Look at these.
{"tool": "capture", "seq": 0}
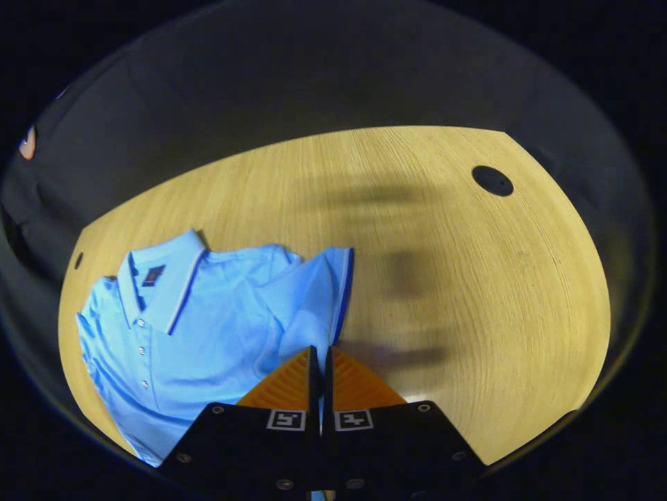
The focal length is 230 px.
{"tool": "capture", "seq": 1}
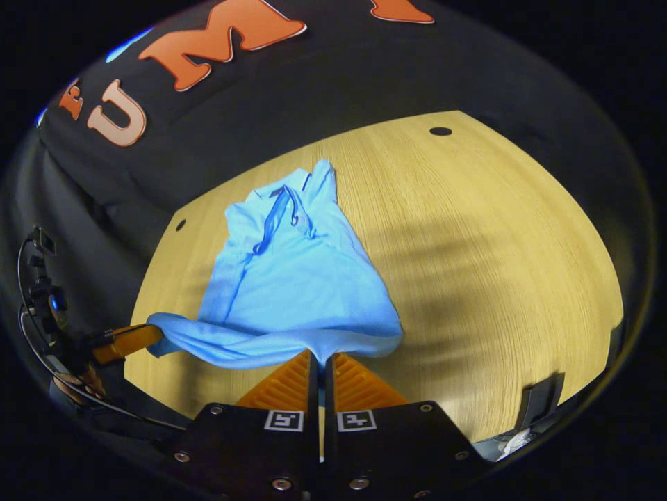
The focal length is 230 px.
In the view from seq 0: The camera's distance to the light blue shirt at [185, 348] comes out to 14.7 cm.
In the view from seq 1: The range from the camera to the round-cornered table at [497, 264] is 20.7 cm.
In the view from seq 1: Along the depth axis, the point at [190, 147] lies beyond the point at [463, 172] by 17.2 cm.
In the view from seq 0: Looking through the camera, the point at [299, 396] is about 8.1 cm away.
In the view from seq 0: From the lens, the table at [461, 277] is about 15.3 cm away.
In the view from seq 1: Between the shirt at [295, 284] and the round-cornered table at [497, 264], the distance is 26.0 cm.
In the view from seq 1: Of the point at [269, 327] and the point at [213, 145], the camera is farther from the point at [213, 145].
